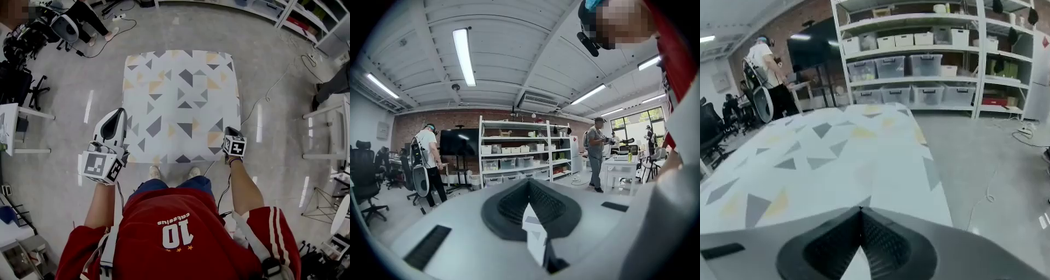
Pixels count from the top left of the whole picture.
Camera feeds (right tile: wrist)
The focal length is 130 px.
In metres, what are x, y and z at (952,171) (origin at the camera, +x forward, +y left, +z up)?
(1.083, -0.691, -0.278)

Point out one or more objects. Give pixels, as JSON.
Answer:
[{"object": "tablecloth", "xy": [820, 157]}]

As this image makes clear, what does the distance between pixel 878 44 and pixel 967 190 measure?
196.5 centimetres

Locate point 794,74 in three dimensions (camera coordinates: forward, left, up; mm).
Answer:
(2385, 1711, 1442)

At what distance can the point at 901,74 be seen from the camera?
70.92 inches

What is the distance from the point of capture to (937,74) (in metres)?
1.665

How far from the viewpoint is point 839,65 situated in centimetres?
241.4

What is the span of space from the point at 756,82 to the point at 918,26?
8.371 ft

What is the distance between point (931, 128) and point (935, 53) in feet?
3.891

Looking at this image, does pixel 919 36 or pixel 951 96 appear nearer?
pixel 919 36

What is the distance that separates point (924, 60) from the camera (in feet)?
5.190

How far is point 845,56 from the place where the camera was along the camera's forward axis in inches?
69.56

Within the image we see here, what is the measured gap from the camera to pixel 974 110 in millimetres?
1773

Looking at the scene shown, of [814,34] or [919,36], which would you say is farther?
[814,34]

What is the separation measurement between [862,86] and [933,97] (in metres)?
1.110

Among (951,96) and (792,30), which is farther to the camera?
(792,30)

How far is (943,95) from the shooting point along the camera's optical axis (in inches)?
69.52

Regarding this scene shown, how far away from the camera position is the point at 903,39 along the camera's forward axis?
1.504m
